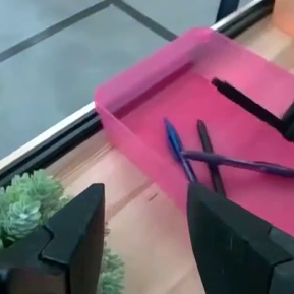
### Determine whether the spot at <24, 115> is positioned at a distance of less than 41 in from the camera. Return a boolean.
false

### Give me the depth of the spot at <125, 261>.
31.5 cm.

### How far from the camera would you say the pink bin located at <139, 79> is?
It's about 41.0 cm away.

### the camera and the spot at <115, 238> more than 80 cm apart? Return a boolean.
false

